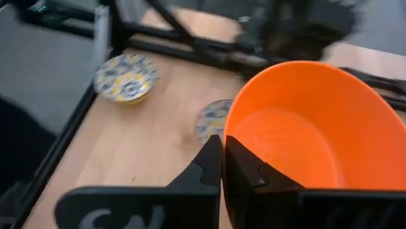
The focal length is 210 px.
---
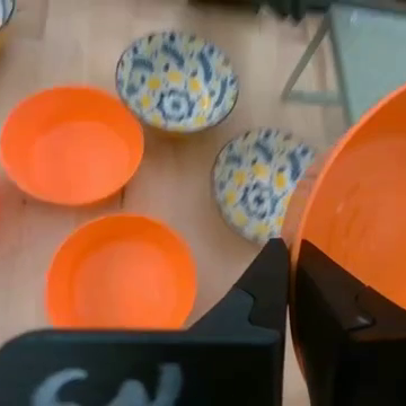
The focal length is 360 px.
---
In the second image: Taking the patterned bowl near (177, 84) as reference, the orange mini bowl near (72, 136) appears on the left side in the photo.
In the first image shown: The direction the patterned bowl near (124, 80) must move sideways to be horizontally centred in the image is right.
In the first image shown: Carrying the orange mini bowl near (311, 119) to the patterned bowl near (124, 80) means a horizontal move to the left in the frame.
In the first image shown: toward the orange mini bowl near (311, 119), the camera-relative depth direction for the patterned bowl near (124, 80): closer
